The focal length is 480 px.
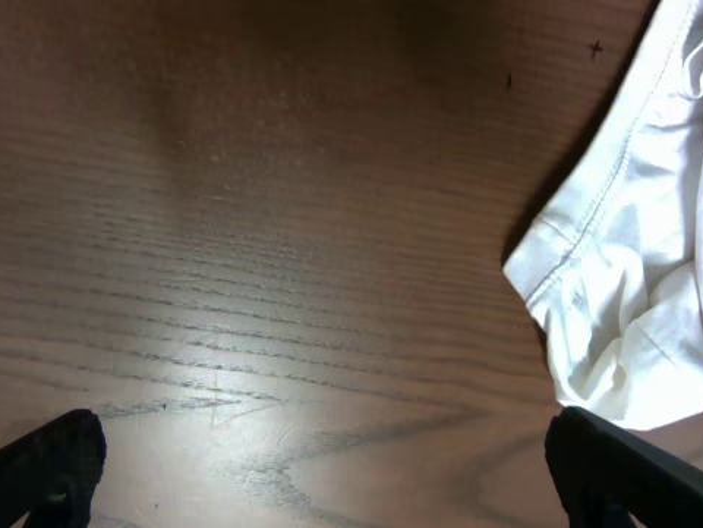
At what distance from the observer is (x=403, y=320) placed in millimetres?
206

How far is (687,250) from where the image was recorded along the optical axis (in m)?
0.215

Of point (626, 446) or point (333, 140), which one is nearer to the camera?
point (626, 446)

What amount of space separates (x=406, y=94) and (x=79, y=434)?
152mm

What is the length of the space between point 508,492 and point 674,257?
5.44 inches

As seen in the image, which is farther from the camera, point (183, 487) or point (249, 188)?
point (183, 487)

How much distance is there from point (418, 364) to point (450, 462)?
0.058 meters

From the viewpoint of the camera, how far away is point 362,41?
0.561 ft

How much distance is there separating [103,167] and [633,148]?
206 mm

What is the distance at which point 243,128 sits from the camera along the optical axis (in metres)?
0.170

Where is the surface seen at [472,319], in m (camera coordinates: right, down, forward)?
(0.053, 0.024, 0.213)

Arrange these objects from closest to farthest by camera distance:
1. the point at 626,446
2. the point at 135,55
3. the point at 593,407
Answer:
1. the point at 626,446
2. the point at 135,55
3. the point at 593,407

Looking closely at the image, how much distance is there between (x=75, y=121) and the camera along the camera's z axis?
0.514 ft

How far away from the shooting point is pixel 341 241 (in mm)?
190

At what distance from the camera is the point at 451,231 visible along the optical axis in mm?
199

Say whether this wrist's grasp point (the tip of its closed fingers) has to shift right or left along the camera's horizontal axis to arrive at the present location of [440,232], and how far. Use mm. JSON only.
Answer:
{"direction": "right", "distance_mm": 42}

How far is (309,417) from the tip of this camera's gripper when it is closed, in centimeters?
11.9

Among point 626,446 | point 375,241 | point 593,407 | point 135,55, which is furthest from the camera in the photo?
point 593,407

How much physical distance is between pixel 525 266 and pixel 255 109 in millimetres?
126

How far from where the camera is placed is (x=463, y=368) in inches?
8.63

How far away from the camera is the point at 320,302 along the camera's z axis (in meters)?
0.195

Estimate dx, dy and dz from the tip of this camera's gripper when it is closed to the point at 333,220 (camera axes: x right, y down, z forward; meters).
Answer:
(-0.002, -0.051, 0.092)

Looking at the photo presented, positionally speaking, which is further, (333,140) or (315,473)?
(315,473)

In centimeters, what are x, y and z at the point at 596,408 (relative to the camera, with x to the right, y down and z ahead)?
(10.9, 6.5, 21.7)

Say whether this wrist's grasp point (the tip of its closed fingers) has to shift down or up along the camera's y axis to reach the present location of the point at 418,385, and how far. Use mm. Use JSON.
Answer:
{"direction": "down", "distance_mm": 20}

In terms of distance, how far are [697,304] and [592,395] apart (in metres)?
0.060

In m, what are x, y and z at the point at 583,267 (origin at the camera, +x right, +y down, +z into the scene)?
(0.097, 0.002, 0.203)
